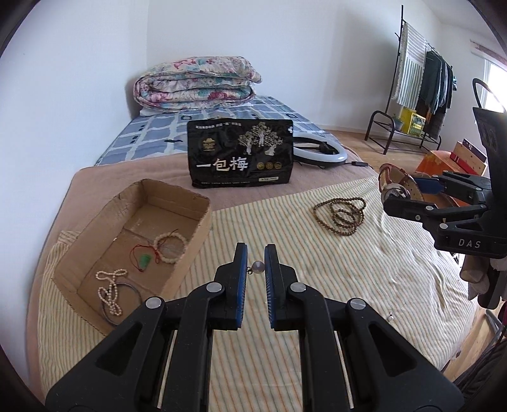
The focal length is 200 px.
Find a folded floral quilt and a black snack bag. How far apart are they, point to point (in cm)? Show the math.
Folded floral quilt: pixel (196, 84), depth: about 93.2 cm
Black snack bag: pixel (240, 151), depth: about 42.1 cm
Difference across the image: about 62.0 cm
Depth difference = 93.2 - 42.1 = 51.1 cm
Distance = sqrt(difference across the image^2 + depth difference^2) = sqrt(62.0^2 + 51.1^2) = 80.3 cm
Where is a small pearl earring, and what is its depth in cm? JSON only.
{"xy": [257, 267], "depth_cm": 12.7}
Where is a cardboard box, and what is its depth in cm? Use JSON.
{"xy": [190, 250], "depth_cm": 25.4}
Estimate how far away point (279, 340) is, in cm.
20.3
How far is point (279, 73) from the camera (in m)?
1.429
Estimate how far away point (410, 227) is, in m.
0.375
